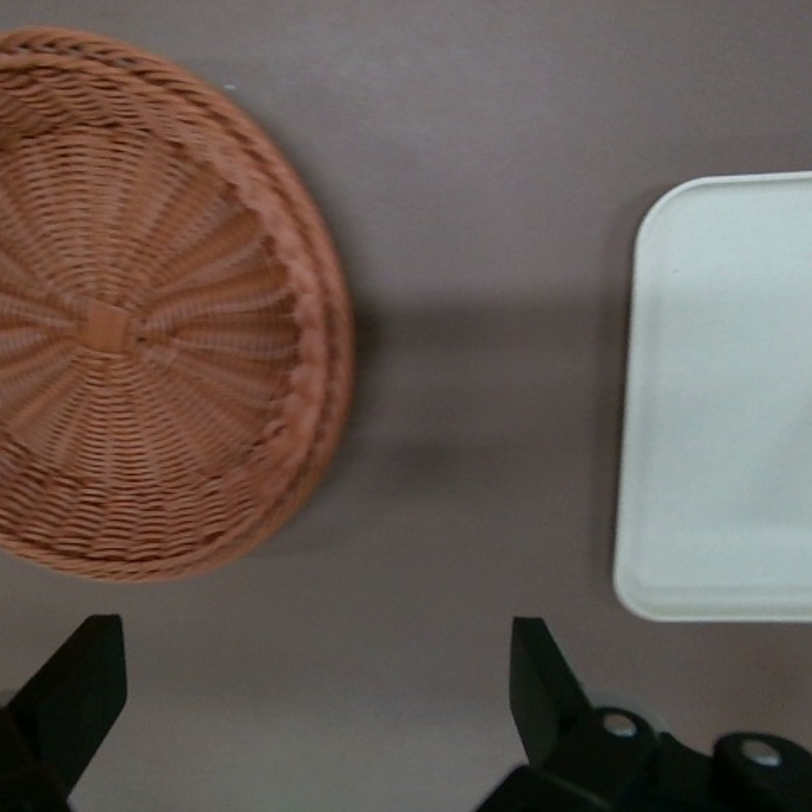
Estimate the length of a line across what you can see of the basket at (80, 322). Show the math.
Physical size ≈ 29.1 cm
Opposite edges: (90, 34), (90, 577)
Size in the image = 577 - 34 = 543 px
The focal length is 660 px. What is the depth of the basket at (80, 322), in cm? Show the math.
Distance = focal length · physical size / size in the image = 660 · 29.1 / 543 = 35.4 cm
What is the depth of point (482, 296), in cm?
37.1
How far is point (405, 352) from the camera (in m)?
0.39
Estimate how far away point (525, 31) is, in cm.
32.6
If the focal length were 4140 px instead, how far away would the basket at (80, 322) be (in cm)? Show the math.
Distance = focal length · physical size / size in the image = 4140 · 29.1 / 543 = 221.9 cm
